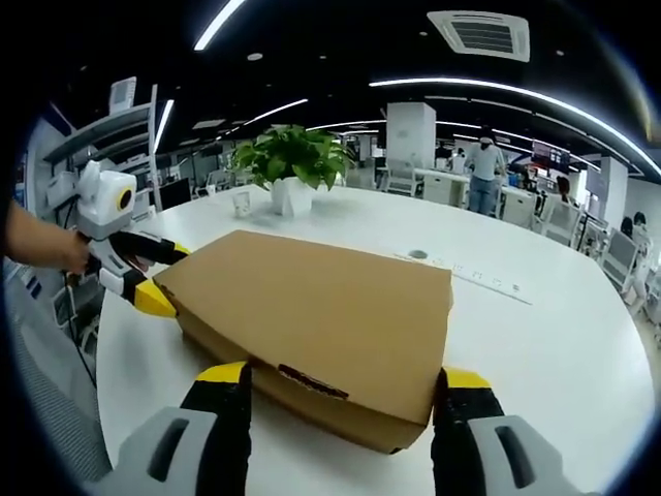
[request] How far is the potted green plant at (x=289, y=159) to the surface at (x=447, y=123)? Measure in centimetres. Just the number.
[reply] 620.5
[request] Quick one: depth of the potted green plant at (x=289, y=159)? Measure in centimetres. Just the number.
[reply] 57.4
[request] how far away is the white strip at (x=485, y=284) from the camera in this shot
Measure in centimetres. Just the number.
[reply] 32.7
